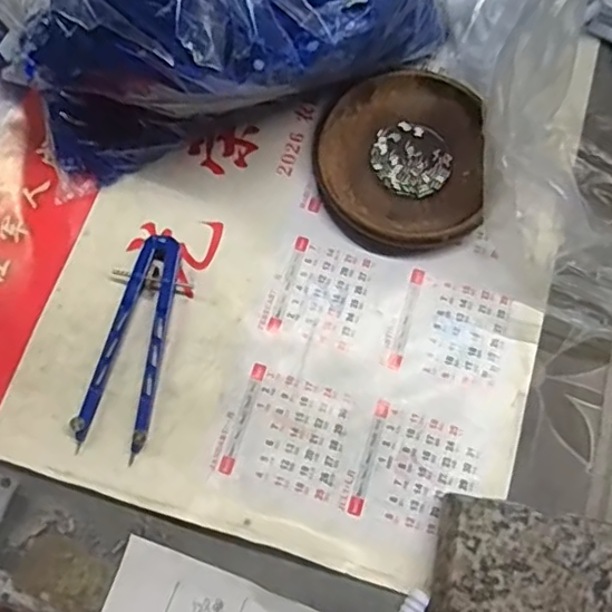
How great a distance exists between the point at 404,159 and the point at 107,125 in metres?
0.18

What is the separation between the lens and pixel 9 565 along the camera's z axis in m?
0.33

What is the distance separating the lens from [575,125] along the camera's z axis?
1.360 feet

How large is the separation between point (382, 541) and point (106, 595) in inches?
5.59

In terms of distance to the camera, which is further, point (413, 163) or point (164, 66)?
point (413, 163)

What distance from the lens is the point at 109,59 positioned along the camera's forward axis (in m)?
0.34

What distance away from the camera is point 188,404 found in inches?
14.13

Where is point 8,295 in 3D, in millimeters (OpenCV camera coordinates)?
(-173, -6, 381)

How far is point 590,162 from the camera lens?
40.8 cm

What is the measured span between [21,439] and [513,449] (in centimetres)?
26.3

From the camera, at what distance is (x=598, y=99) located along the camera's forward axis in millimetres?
432

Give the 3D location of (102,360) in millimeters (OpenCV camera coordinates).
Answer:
(-113, 30, 361)

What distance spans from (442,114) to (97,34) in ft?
0.68

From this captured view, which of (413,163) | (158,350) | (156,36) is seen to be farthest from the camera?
(413,163)

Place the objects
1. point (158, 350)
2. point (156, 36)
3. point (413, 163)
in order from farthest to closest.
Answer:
point (413, 163)
point (158, 350)
point (156, 36)

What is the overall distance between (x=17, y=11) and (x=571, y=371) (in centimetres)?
37.2

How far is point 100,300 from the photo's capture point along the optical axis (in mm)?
380

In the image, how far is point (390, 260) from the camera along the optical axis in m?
0.39

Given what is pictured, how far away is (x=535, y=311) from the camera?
1.235 ft

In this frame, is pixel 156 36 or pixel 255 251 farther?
pixel 255 251

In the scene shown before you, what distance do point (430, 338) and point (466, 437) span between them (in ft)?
0.19

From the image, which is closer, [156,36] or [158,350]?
[156,36]

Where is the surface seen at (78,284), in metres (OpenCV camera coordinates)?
(-0.133, -0.012, 0.383)
